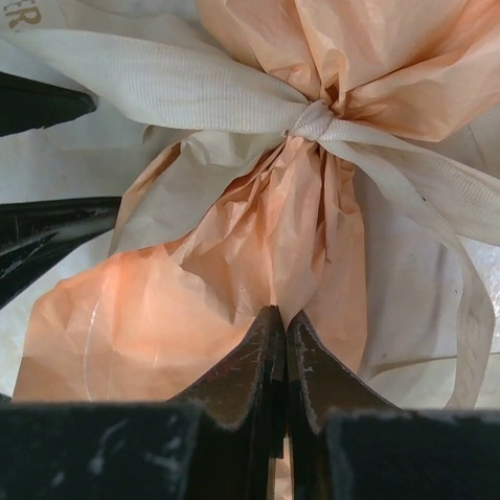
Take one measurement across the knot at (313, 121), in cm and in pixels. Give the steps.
Physical span ≈ 1.1 cm
Edge pixels: (302, 138), (326, 104)
Span in pixels = √((326 − 302)² + (138 − 104)²) = 42 px
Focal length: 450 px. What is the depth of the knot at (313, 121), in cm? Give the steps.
Depth = focal length × physical span ÷ span in pixels = 450 × 1.1 ÷ 42 = 11.8 cm
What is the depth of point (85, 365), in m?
0.177
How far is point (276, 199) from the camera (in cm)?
13.2
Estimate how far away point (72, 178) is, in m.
0.221
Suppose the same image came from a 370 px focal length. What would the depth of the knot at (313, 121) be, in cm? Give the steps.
Depth = focal length × physical span ÷ span in pixels = 370 × 1.1 ÷ 42 = 9.7 cm
